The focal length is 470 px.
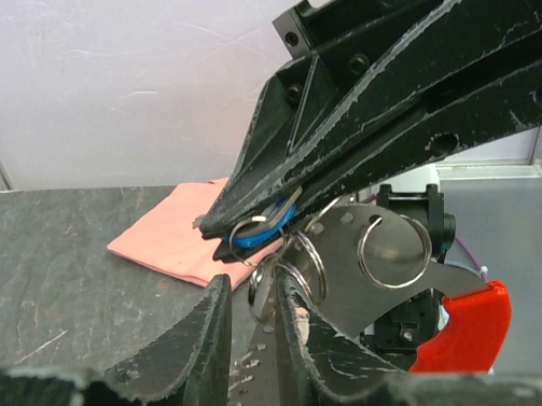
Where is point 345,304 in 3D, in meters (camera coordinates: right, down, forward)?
(0.025, 0.034, 0.154)

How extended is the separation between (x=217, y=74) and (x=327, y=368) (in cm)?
74.4

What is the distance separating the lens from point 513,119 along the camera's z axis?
147 millimetres

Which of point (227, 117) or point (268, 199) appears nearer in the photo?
point (268, 199)

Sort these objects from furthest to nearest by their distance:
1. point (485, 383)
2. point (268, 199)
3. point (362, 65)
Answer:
point (362, 65) > point (268, 199) > point (485, 383)

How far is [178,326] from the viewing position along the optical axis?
99 millimetres

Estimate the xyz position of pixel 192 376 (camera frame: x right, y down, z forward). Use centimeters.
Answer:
(-1.2, 2.7, 7.1)

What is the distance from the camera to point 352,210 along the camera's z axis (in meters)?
0.152

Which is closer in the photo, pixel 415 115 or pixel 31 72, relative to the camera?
pixel 415 115

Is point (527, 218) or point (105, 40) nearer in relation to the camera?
point (527, 218)

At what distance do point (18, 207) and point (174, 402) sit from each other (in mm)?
928

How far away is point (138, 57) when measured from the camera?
77.4 cm

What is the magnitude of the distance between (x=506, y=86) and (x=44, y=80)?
839 millimetres

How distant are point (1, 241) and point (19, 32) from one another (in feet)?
1.149

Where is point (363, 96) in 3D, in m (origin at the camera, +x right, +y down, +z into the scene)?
(0.028, -0.032, 0.144)

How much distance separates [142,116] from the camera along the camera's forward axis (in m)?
0.831

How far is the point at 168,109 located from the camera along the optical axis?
2.684ft

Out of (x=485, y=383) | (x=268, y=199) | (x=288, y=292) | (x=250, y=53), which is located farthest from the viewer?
(x=250, y=53)

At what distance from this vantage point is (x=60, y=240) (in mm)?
747

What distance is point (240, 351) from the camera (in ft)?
1.737

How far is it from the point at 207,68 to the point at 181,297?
38.1cm

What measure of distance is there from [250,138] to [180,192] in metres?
0.636

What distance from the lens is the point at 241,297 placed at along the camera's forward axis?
598 mm
